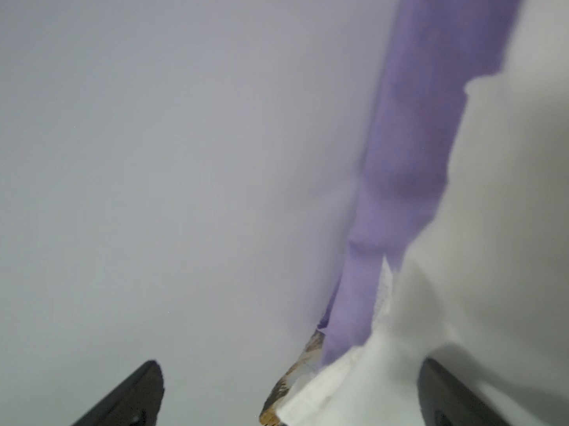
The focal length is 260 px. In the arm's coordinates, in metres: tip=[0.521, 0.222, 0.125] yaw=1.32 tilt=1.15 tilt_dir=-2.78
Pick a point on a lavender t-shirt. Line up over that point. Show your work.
Lavender t-shirt: at (403, 180)
Where the gripper would land: (352, 368)
Offset right in the image ≈ 0.030 m
Offset up in the image ≈ 0.078 m
Image right, in the arm's axes = (cos(yaw), sin(yaw)) = (cos(1.32), sin(1.32)) = (0.248, 0.969)
Image up, in the arm's axes = (-sin(yaw), cos(yaw)) = (-0.969, 0.248)
Move = offset right * image right + offset up * image up = 0.030 * (0.248, 0.969) + 0.078 * (-0.969, 0.248) = (-0.068, 0.048) m
New position = tip + move = (0.521, 0.222) + (-0.068, 0.048) = (0.453, 0.270) m
Distance to move = sqrt((-0.068)^2 + 0.048^2) = 0.083 m
Lined up before the move (within 0.02 m)? 0.083 >= 0.02, so no
